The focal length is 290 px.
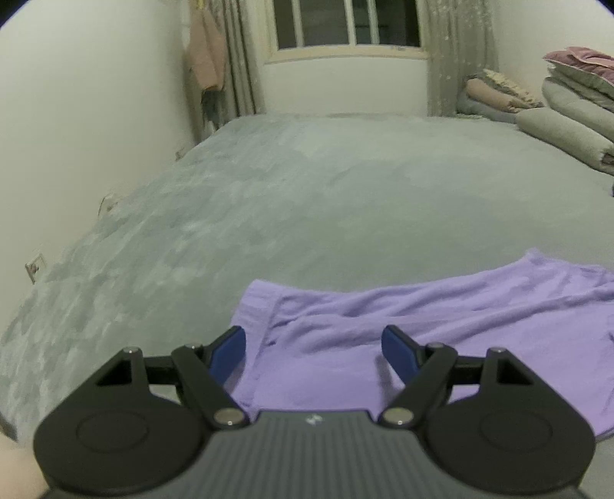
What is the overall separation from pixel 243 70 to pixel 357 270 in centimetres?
225.2

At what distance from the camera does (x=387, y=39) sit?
73.68 inches

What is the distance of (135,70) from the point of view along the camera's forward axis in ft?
3.740

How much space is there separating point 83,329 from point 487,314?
0.321 meters

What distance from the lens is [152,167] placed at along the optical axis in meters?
1.472

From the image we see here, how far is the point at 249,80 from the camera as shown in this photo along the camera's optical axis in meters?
1.885

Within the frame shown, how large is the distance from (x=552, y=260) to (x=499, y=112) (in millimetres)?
1920

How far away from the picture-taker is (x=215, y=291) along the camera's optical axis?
0.728 ft

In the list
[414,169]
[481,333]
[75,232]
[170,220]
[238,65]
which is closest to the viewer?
[481,333]

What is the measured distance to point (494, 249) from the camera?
246mm

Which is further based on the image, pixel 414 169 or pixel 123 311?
pixel 414 169

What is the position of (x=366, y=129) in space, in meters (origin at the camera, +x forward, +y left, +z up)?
(0.818, -0.165, 0.425)

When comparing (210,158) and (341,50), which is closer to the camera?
(210,158)

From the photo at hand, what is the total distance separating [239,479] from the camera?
40 mm

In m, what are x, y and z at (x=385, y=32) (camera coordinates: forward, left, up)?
(1.838, -0.630, 2.040)

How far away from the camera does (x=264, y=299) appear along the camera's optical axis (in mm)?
186

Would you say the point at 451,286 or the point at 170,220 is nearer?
the point at 451,286

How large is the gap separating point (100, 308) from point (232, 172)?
0.373m

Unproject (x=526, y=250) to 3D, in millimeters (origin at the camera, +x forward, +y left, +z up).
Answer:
(241, -226, 15)

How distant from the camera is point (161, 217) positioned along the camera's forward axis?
357 millimetres

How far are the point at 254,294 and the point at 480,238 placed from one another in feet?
0.766

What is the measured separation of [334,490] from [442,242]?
26.5 centimetres

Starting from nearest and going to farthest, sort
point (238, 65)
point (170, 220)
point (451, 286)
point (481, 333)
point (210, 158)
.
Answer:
point (481, 333) → point (451, 286) → point (170, 220) → point (210, 158) → point (238, 65)
